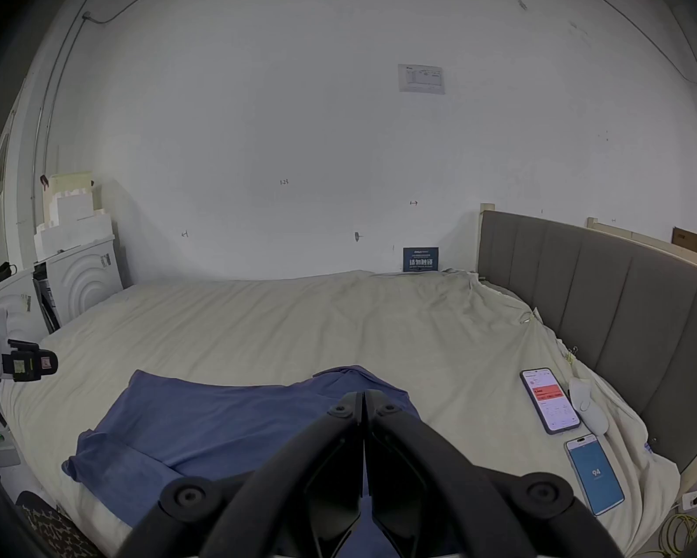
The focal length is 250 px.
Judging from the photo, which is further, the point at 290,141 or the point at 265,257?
the point at 265,257

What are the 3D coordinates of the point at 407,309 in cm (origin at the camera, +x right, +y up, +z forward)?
(18.5, -9.4, 75.9)

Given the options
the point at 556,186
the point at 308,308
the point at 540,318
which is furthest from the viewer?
the point at 556,186

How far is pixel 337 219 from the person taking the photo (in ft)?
3.798

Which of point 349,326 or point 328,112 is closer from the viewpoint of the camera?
point 349,326

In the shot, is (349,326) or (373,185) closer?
(349,326)

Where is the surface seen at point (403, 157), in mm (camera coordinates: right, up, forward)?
(247, 561, 1044)

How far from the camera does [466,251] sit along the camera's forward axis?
3.782ft

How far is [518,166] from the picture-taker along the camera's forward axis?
988 millimetres

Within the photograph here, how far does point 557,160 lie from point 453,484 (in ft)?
5.238

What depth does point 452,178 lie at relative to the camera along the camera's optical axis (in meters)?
1.053

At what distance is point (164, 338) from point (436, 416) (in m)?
0.779

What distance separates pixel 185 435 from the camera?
0.326m

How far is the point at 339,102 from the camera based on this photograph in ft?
3.213

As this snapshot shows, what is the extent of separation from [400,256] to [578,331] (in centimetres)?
86.9

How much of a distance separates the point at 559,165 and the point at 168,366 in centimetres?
188.0

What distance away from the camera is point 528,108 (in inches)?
34.37

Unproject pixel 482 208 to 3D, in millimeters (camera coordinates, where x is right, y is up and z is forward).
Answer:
(618, 334, 1021)

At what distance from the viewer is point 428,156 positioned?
1030 millimetres

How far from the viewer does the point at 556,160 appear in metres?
0.937

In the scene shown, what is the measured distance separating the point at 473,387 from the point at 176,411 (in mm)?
589

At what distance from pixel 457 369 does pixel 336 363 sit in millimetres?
266

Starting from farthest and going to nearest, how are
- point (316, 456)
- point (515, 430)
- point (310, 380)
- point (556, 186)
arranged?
point (556, 186) > point (310, 380) > point (515, 430) > point (316, 456)
